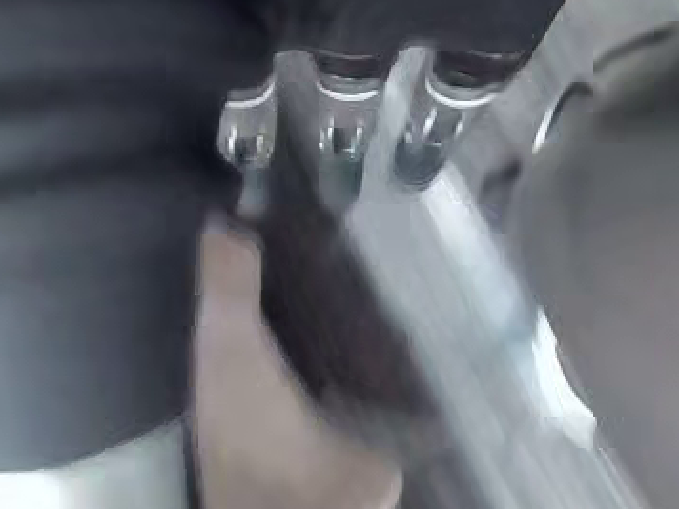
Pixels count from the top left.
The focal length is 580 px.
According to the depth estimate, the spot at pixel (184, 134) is 5 centimeters from the camera.
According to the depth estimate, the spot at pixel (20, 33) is 4 centimeters from the camera.
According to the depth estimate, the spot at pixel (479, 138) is 63 centimeters from the camera.
